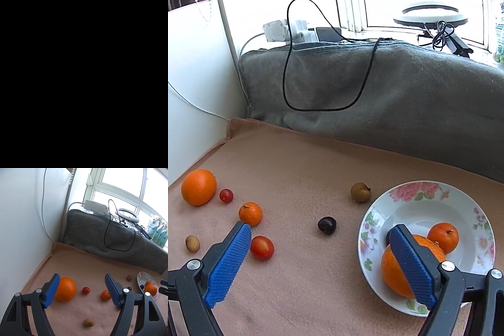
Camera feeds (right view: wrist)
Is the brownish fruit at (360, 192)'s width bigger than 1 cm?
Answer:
yes
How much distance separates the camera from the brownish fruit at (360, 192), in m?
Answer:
Around 0.266 m.
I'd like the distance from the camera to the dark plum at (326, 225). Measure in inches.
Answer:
It's 9.6 in away.
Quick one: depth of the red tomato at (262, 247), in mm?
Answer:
Maybe 221 mm.
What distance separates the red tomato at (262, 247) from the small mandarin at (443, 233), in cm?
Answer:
They're about 21.6 cm apart.
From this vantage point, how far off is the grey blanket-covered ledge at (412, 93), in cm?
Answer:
Maybe 22.9 cm.
